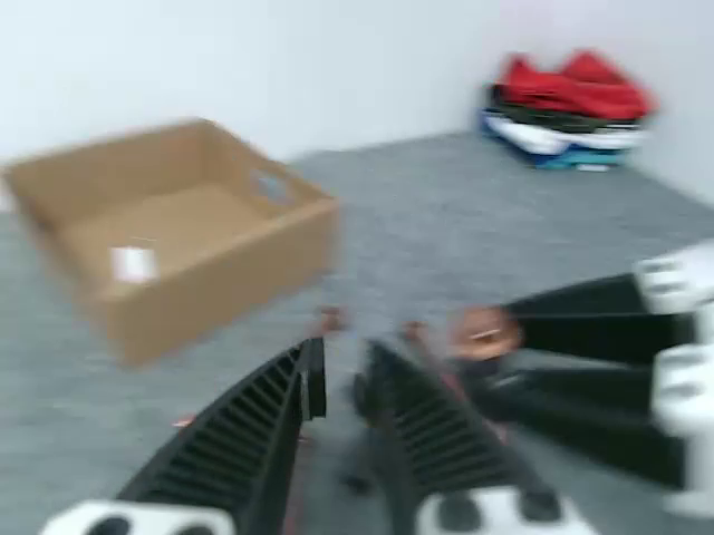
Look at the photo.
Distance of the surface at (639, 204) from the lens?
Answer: roughly 54 cm
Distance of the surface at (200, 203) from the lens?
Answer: roughly 46 cm
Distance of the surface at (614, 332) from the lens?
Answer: roughly 15 cm
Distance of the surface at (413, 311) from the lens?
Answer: roughly 36 cm
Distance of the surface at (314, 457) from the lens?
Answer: roughly 26 cm
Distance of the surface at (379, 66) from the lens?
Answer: roughly 58 cm
